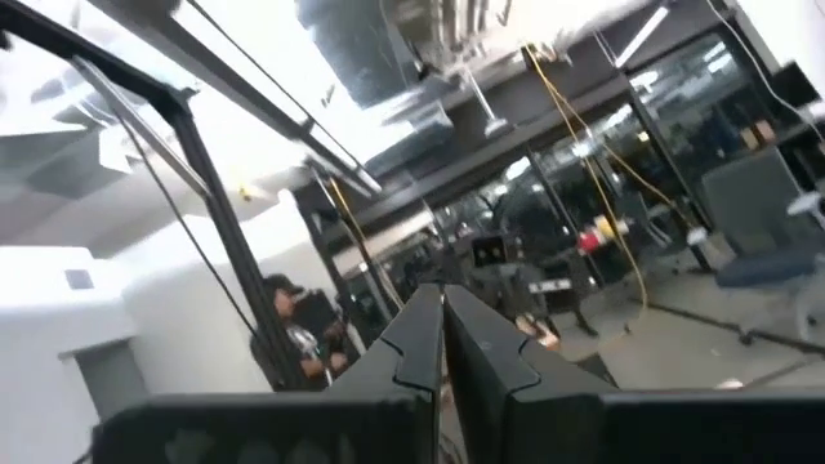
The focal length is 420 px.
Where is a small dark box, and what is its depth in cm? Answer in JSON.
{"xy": [487, 251], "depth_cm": 52.8}
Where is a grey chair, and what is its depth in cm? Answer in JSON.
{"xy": [771, 221], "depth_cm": 257.6}
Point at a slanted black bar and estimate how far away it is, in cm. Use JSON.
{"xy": [230, 224], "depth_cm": 80.7}
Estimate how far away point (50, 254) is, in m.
3.879
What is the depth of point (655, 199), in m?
4.264
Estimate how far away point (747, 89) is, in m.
4.017
